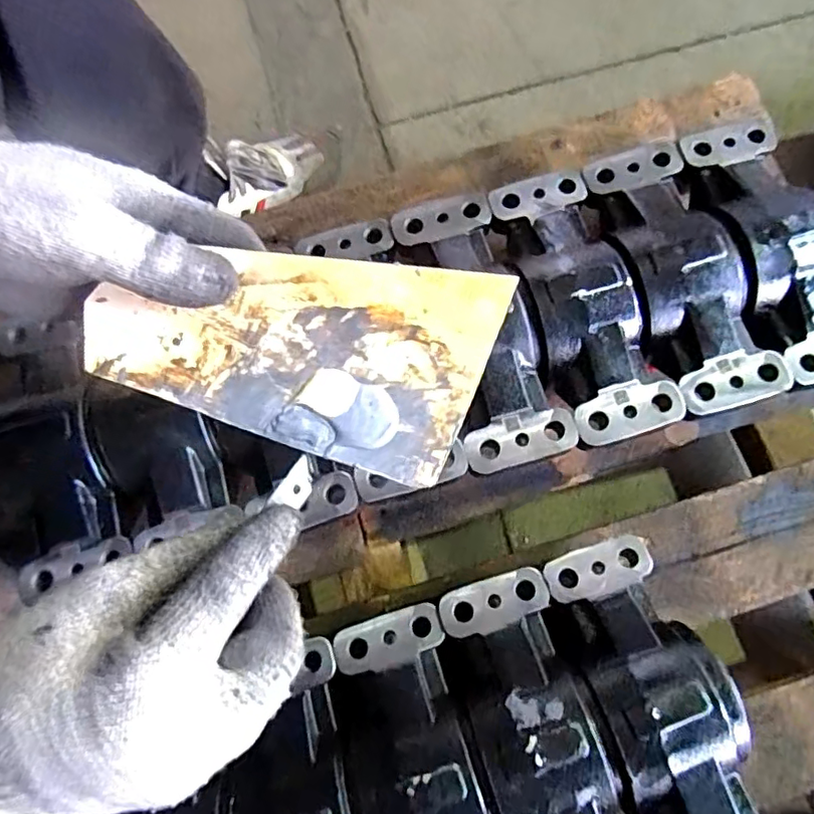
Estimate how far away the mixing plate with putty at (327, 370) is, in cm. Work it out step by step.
Edges: (94, 288), (465, 420)
Actual span ~ 18.5 cm
Span in the image = sqrt((465 - 94)**2 + (420 - 288)**2) = 394 px
Focal length ~ 590 px
Distance = focal length * actual span / span in the image = 590 * 18.5 / 394 = 27.7 cm
